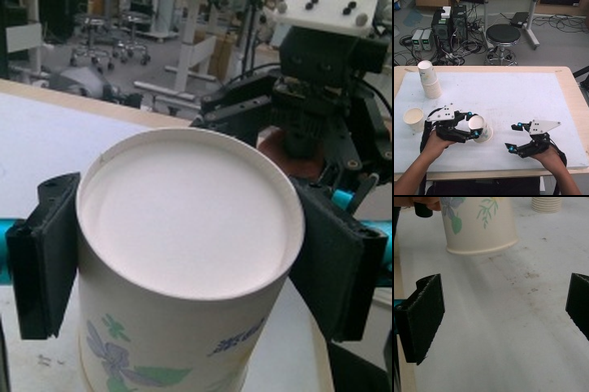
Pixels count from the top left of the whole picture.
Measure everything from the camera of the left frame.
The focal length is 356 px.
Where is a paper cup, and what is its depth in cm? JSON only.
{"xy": [185, 270], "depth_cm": 8.1}
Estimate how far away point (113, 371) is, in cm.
9.9
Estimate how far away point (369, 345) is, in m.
0.926
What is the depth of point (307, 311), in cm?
26.7
